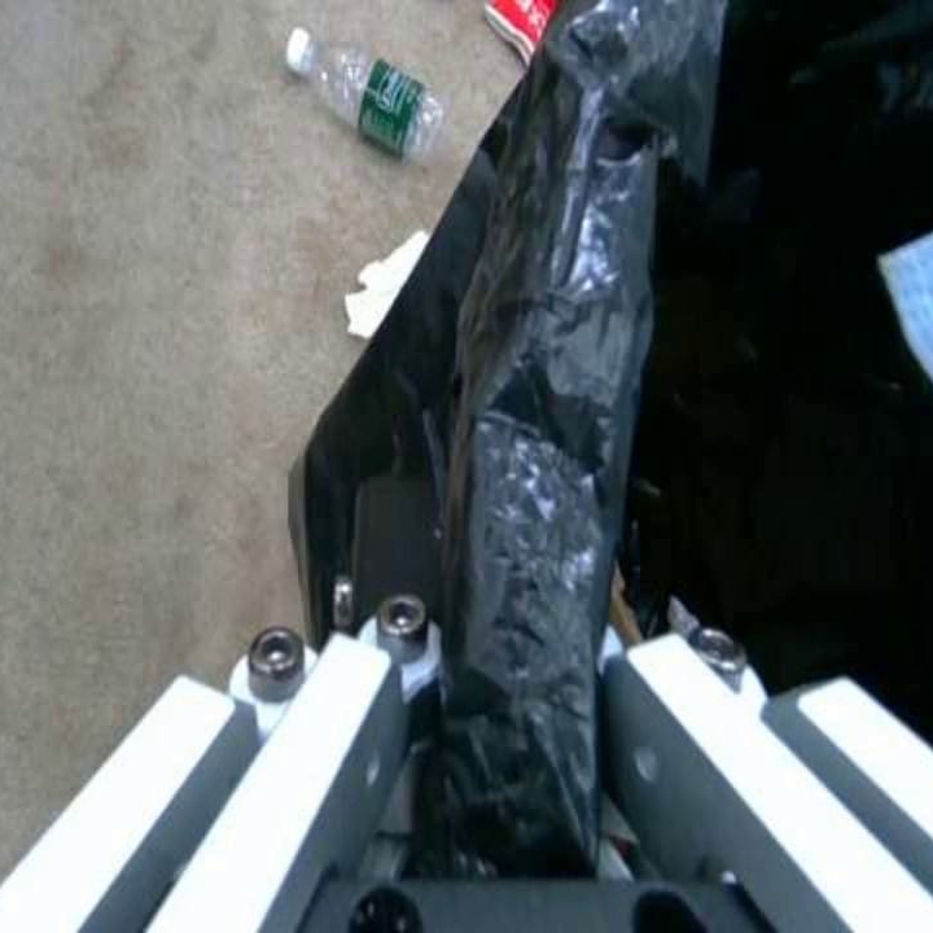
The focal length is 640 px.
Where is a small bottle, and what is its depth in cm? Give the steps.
Pixel: (376, 99)
Opposite edges: (287, 46), (437, 136)
Span in the image = √((437 - 287)² + (136 - 46)²) = 175 px
True span ≈ 17.4 cm
Distance = focal length · true span / span in the image = 640 · 17.4 / 175 = 63.6 cm
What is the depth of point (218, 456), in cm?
53.7
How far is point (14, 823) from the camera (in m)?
0.42
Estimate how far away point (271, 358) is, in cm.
58.0
